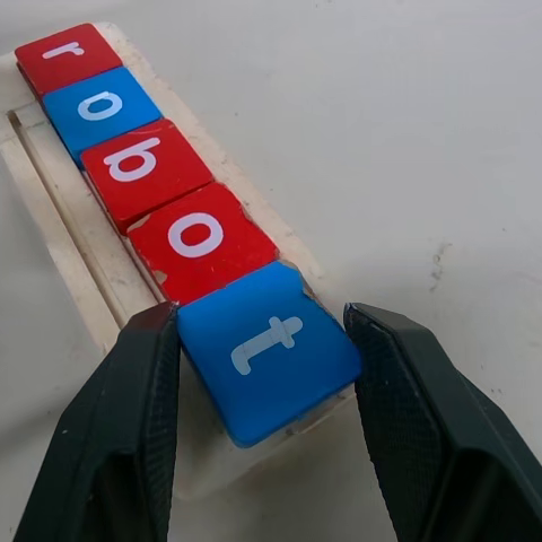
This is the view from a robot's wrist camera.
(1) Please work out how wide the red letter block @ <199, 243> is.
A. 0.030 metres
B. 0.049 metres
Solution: A
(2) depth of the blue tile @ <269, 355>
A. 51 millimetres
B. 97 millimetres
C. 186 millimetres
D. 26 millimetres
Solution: B
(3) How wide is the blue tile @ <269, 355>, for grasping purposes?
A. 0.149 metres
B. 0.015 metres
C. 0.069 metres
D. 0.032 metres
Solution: D
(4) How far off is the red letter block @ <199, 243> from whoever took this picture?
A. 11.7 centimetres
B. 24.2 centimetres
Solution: A
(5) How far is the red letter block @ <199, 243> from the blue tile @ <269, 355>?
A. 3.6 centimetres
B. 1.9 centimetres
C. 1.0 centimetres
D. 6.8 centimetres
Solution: A
